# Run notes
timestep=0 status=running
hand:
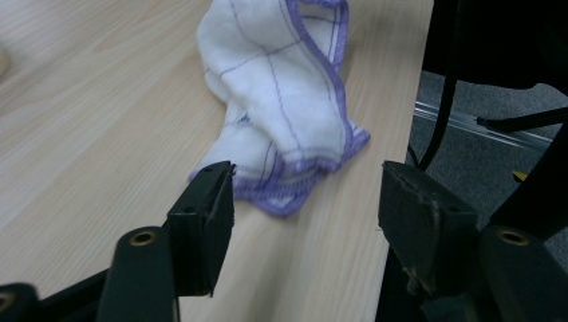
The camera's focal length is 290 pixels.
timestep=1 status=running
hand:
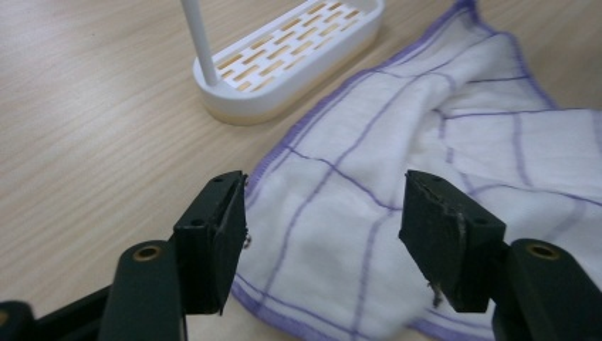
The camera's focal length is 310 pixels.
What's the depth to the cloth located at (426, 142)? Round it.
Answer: 0.20 metres.
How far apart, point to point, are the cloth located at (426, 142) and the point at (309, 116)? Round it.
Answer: 0.08 metres.
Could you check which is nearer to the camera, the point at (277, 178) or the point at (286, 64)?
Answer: The point at (277, 178).
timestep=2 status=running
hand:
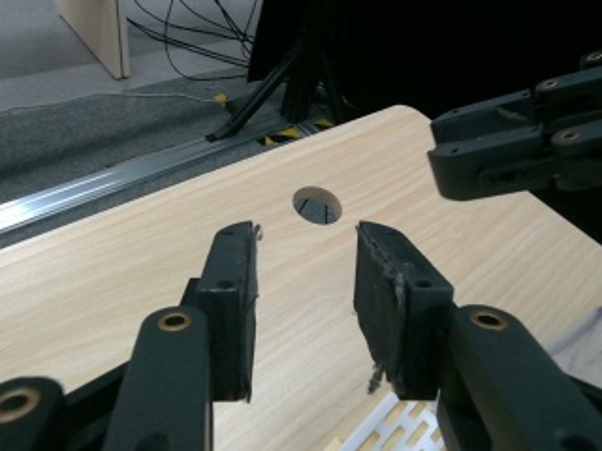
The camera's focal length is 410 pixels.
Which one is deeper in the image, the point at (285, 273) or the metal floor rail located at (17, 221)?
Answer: The metal floor rail located at (17, 221).
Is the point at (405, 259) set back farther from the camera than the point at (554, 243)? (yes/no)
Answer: No.
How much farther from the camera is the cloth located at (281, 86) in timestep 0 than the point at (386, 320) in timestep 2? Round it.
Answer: 0.10 metres.
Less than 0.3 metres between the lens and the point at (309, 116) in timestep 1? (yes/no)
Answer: Yes.
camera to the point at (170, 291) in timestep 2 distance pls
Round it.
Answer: 0.30 metres.
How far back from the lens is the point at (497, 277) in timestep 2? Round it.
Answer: 0.39 metres.
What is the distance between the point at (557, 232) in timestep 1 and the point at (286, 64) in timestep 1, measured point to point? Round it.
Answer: 0.19 metres.
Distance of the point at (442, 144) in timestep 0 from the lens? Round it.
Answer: 1.06 metres.
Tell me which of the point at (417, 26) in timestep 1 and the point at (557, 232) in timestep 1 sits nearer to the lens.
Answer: The point at (557, 232) in timestep 1.
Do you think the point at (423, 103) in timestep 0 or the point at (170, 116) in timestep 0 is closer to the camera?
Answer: The point at (170, 116) in timestep 0.
